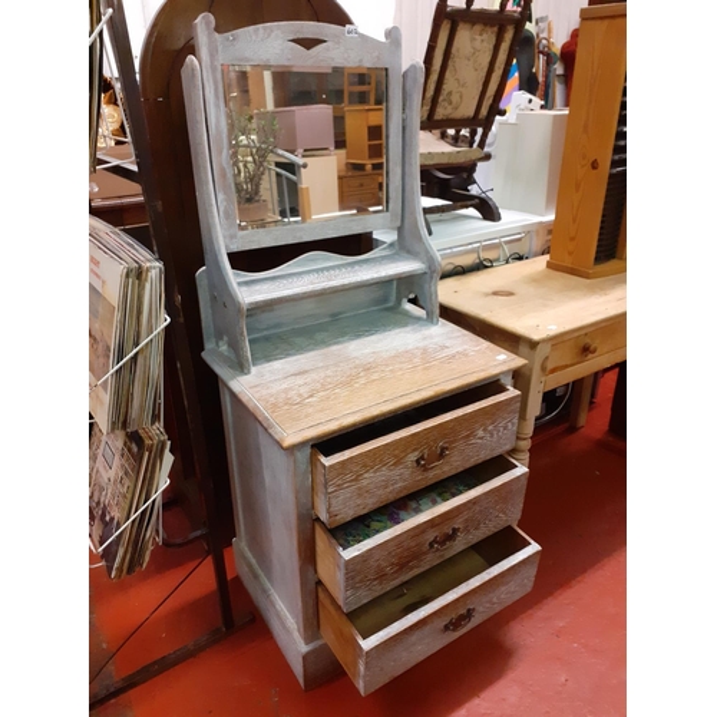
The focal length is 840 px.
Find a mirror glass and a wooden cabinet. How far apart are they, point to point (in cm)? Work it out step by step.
Mirror glass: at (306, 142), depth ≈ 208.5 cm
Wooden cabinet: at (374, 492), depth ≈ 190.9 cm
Difference in the image plane ≈ 85.6 cm
Depth difference = 208.5 − 190.9 = 17.6 cm
Distance = √(difference in the image plane² + depth difference²) = √(85.6² + 17.6²) = 87.4 cm
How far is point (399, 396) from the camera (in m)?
1.93
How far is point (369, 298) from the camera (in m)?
2.37
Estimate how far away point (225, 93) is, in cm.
192.7
